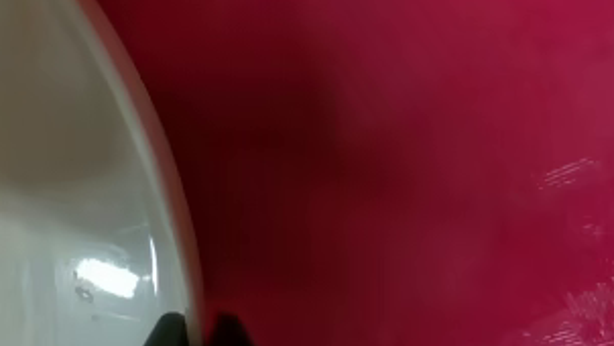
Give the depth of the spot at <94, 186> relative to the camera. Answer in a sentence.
I'd say 10.1 centimeters.
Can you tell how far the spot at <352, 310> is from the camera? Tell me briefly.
10.3 centimeters from the camera.
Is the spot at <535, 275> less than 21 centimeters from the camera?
yes
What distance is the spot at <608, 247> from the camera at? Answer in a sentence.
The depth is 9.3 centimeters.
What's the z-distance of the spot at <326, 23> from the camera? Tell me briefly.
Roughly 9.1 centimeters.
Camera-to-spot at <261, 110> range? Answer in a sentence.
The depth is 9.7 centimeters.
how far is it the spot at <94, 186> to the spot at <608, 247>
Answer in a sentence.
It's about 7.2 centimeters.
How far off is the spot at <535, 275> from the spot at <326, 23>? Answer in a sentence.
I'd say 4.4 centimeters.
